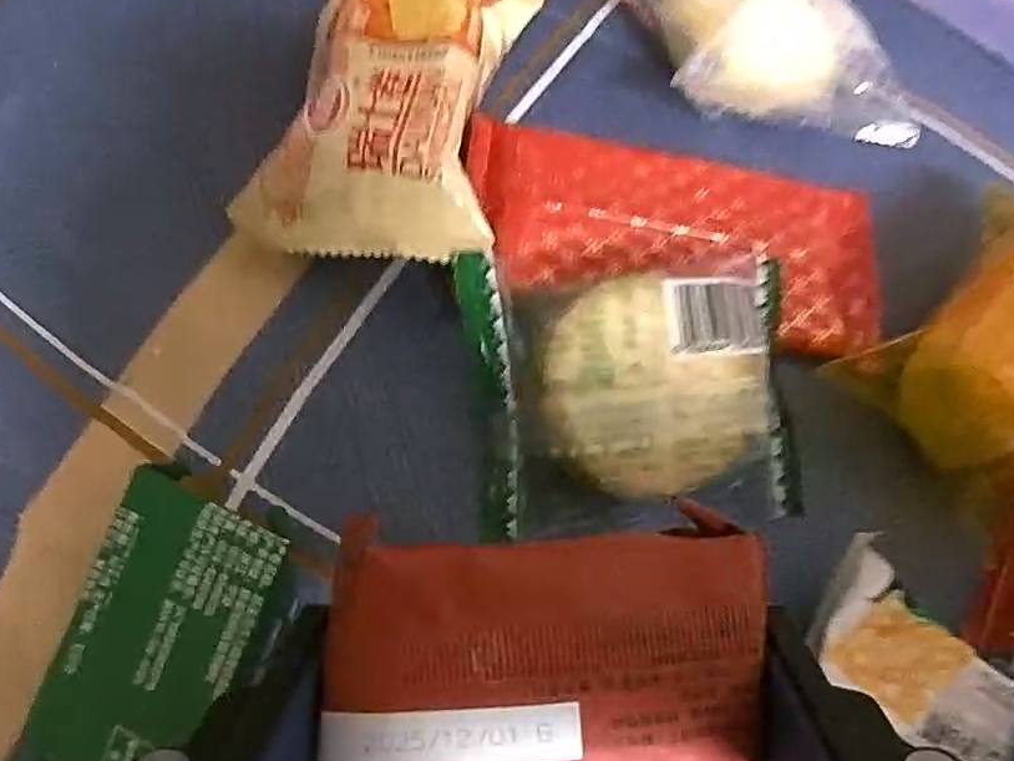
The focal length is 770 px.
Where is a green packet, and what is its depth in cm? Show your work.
Pixel: (634, 386)
Opposite edges: (483, 396), (773, 379)
Size in the image = √((773 - 483)² + (396 - 379)²) = 290 px
Actual size ≈ 6.6 cm
Distance from the camera = focal length × actual size / size in the image = 770 × 6.6 / 290 = 17.5 cm
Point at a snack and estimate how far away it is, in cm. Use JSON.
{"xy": [364, 173], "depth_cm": 16.7}
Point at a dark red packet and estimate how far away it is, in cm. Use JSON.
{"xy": [599, 668], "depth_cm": 9.7}
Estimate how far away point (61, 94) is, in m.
0.205
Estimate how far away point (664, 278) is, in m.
0.168
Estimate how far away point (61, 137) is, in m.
0.199
